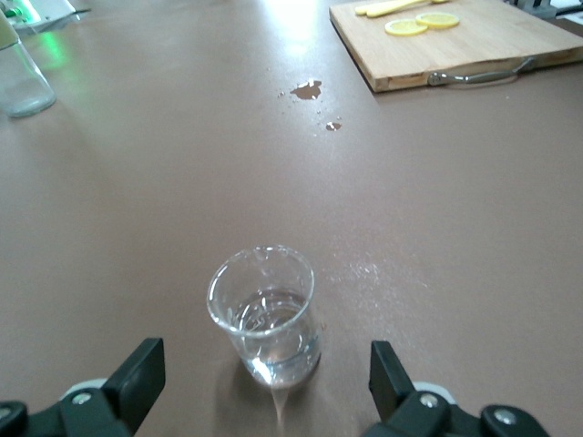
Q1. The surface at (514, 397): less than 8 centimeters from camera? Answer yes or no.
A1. no

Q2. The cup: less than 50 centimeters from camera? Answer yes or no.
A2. yes

